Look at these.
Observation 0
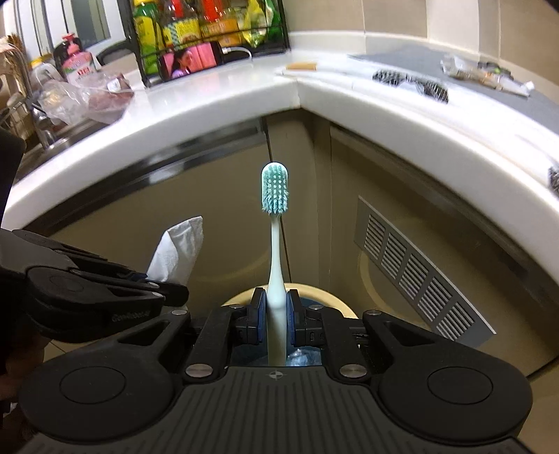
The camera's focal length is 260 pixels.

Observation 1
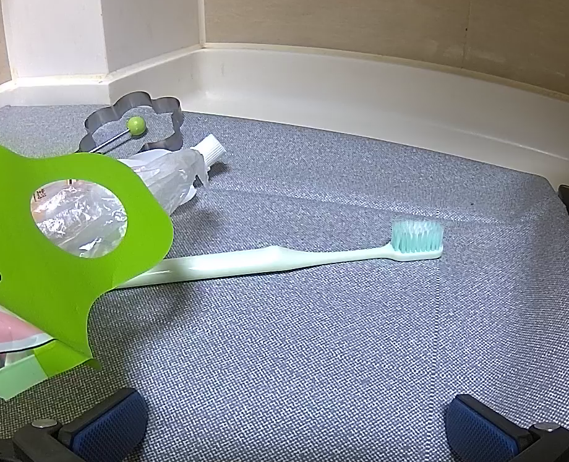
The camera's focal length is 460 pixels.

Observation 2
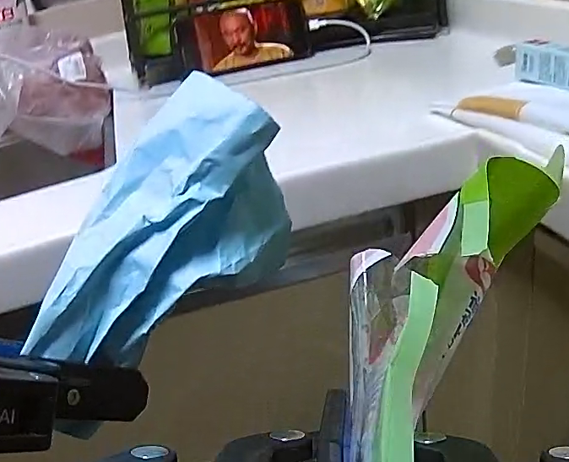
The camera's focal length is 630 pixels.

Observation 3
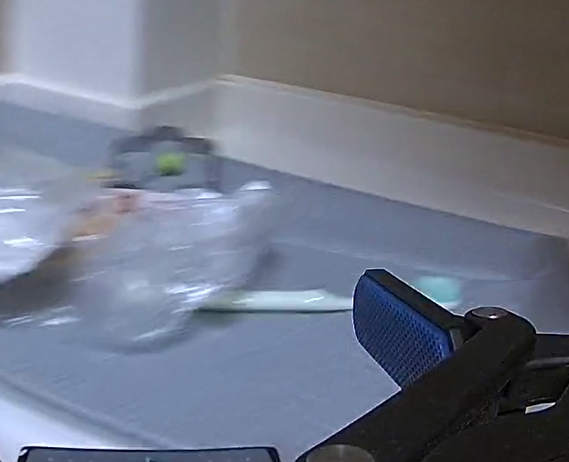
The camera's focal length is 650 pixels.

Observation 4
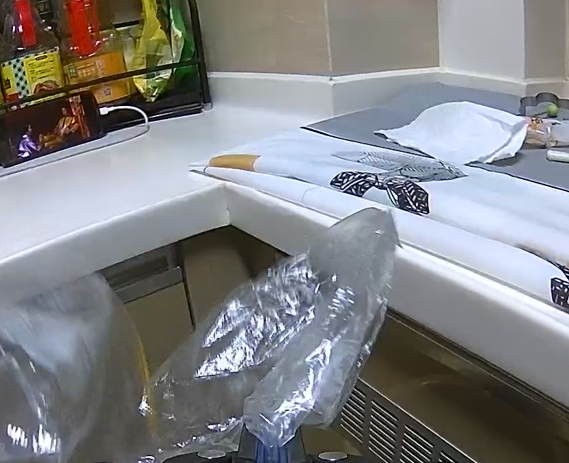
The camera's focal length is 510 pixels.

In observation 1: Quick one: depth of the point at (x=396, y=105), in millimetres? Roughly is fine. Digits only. 413
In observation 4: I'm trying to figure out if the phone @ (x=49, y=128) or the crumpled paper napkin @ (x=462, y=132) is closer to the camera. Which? crumpled paper napkin
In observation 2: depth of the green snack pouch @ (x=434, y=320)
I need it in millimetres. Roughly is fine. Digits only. 111
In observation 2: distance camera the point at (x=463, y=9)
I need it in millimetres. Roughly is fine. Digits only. 784
